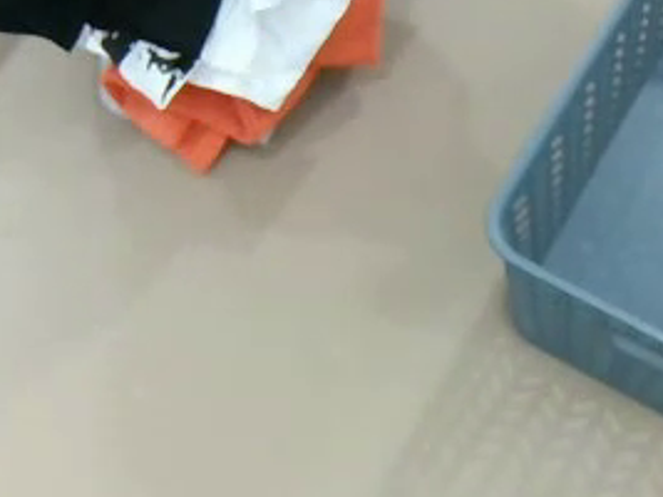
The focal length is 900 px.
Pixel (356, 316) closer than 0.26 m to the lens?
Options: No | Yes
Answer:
No
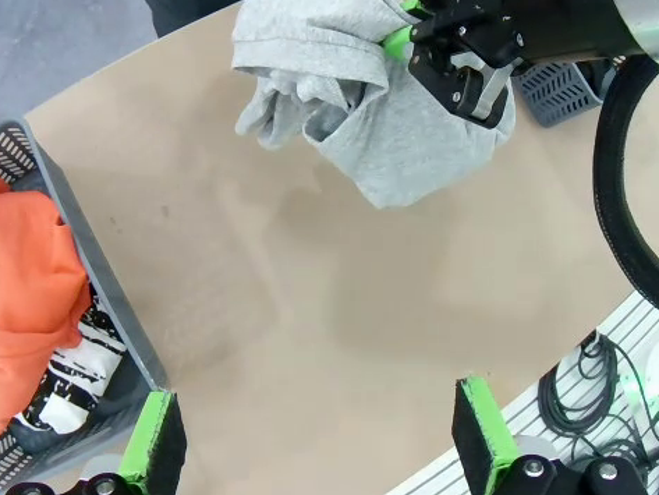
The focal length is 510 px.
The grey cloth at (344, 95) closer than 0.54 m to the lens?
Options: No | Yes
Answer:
Yes
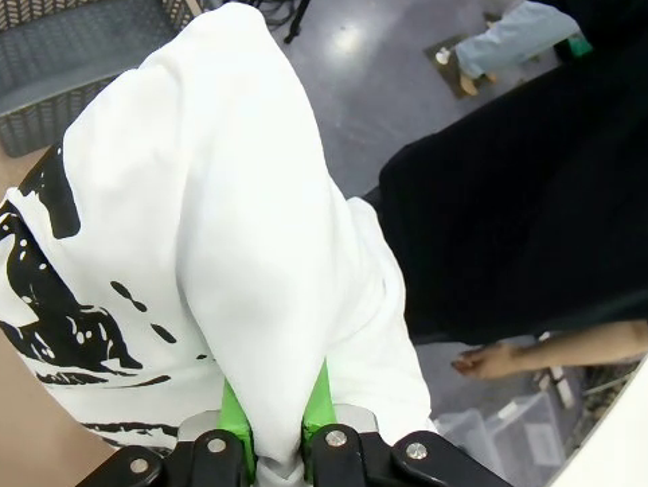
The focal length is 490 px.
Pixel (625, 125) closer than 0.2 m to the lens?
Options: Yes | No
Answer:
No
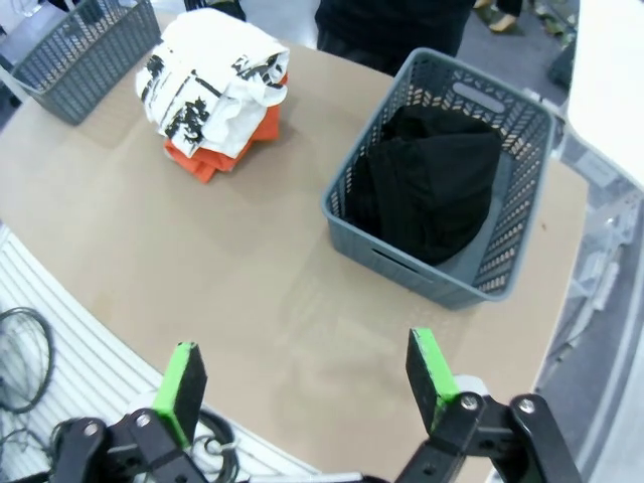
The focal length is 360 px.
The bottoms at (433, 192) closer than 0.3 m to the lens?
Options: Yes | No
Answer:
No
